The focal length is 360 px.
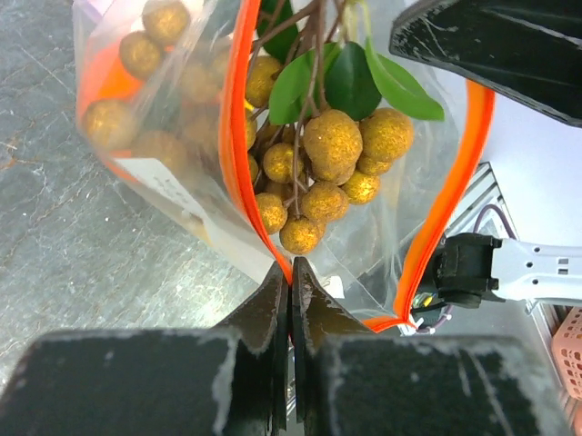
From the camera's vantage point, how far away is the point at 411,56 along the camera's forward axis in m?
0.143

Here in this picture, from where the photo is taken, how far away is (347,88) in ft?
0.514

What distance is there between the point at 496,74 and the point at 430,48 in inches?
1.02

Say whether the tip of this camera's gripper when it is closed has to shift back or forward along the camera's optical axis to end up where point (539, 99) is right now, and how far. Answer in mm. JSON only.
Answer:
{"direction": "back", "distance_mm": 25}

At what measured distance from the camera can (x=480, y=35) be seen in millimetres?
124

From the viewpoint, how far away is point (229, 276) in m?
0.391

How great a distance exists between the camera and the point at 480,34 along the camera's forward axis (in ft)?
0.405

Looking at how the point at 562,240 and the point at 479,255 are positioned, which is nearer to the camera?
the point at 479,255

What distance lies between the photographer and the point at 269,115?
16.0cm

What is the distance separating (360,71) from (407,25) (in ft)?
0.085

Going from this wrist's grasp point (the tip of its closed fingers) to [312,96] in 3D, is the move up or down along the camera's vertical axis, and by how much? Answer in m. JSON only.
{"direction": "up", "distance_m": 0.073}

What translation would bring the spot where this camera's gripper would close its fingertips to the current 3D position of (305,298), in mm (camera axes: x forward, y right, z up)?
(-51, 5, -3)

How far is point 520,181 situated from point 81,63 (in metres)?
0.707

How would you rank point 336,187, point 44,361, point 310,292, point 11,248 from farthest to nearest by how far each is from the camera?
1. point 11,248
2. point 336,187
3. point 310,292
4. point 44,361

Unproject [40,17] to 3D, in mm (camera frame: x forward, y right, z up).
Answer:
(320, -234, 182)

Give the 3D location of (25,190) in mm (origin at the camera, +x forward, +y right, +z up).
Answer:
(302, -233, 23)

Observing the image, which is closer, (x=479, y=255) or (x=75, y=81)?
(x=75, y=81)

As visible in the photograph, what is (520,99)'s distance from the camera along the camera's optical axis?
0.128m

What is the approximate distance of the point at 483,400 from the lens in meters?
0.030

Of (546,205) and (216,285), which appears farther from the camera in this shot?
(546,205)

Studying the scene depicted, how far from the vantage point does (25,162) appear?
0.304 metres

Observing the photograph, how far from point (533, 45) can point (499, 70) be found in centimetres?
1.3

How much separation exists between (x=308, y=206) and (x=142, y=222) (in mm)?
236

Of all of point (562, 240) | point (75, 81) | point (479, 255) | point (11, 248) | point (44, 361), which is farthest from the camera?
point (562, 240)

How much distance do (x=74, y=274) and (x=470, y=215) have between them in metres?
0.611

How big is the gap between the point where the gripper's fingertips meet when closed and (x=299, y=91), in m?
0.075

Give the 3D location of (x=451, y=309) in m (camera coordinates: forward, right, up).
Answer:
(0.574, 0.252, -0.150)
